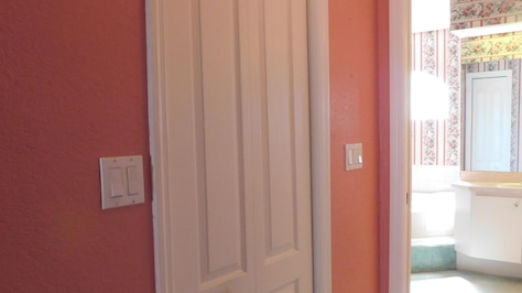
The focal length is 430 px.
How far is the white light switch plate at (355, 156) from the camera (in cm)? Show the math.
Edge pixels: (353, 143), (354, 170)
Physical span: about 12.4 cm
Span in the image = sqrt((354 - 353)^2 + (170 - 143)^2) = 27 px
Distance = focal length * physical span / span in the image = 430 * 12.4 / 27 = 197.5 cm
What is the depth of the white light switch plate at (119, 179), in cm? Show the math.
Edge pixels: (122, 156), (122, 206)
Physical span: about 11.2 cm
Span in the image = 206 - 156 = 50 px
Distance = focal length * physical span / span in the image = 430 * 11.2 / 50 = 96.3 cm
